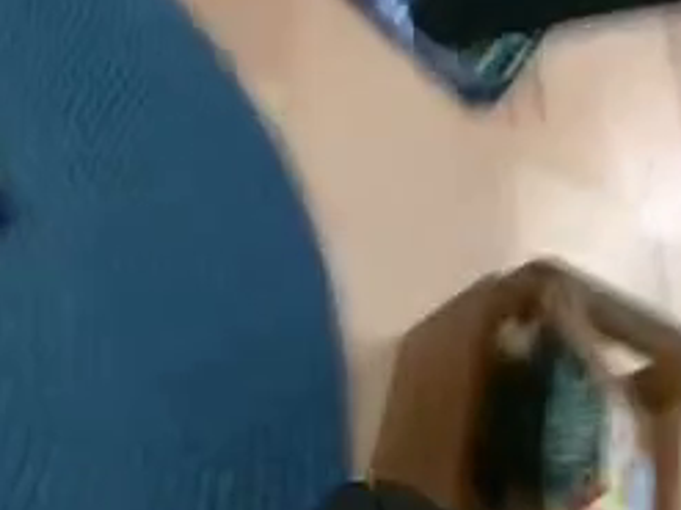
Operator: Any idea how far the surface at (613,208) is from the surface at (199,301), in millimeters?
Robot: 181 millimeters
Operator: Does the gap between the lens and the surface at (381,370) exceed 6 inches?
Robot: yes
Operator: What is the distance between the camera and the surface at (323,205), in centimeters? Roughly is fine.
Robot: 29 centimeters
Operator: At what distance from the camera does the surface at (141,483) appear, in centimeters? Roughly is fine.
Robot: 23 centimeters
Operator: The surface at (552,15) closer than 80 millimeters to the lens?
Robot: no
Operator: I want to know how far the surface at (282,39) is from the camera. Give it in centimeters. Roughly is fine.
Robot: 32 centimeters
